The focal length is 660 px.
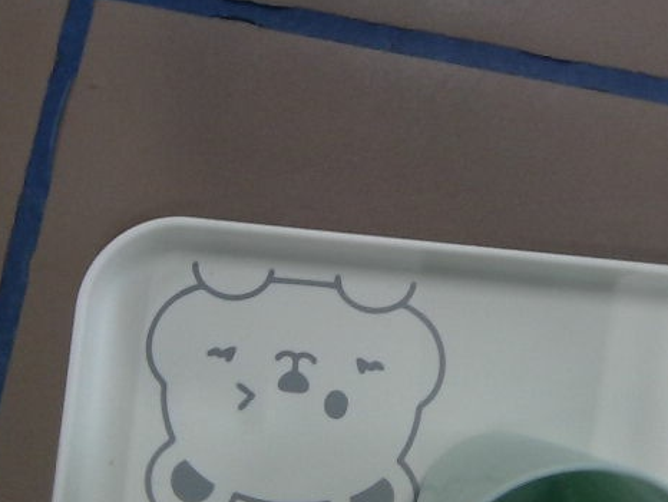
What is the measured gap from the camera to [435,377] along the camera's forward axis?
9.05 inches

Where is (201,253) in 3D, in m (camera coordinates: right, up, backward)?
(-0.046, -0.001, -0.229)

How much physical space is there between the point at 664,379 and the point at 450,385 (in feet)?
0.246

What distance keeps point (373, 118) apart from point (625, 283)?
10.6 centimetres

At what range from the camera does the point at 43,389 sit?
0.753 ft

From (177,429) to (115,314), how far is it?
0.145 feet

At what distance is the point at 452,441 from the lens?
9.01 inches

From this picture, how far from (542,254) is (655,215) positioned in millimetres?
45

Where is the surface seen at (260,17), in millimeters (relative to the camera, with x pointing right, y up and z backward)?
(-26, 84, -237)

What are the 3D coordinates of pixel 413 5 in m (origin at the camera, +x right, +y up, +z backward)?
(0.029, 0.089, -0.238)

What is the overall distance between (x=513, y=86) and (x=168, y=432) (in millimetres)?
171

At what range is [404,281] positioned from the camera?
23.1 cm

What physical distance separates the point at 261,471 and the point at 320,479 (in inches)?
0.79

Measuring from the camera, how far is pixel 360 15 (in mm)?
238

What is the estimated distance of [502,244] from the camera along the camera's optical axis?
0.233 m

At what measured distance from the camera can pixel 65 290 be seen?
231 mm

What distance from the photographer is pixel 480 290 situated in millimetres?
231

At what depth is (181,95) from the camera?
0.772 ft
